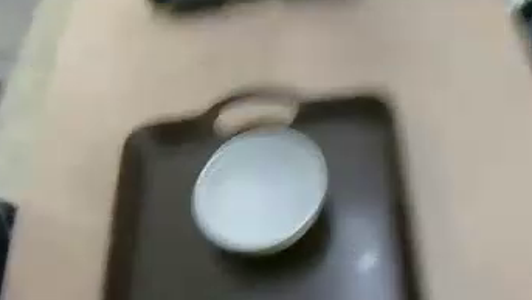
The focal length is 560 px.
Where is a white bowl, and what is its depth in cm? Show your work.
Pixel: (259, 195)
Edge pixels: (194, 191), (326, 191)
Size in the image = 326 - 194 = 132 px
Actual size ~ 11.8 cm
Depth = focal length * actual size / size in the image = 560 * 11.8 / 132 = 50.1 cm
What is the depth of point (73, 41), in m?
0.745
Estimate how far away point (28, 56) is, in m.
2.289
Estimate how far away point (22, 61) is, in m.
2.285
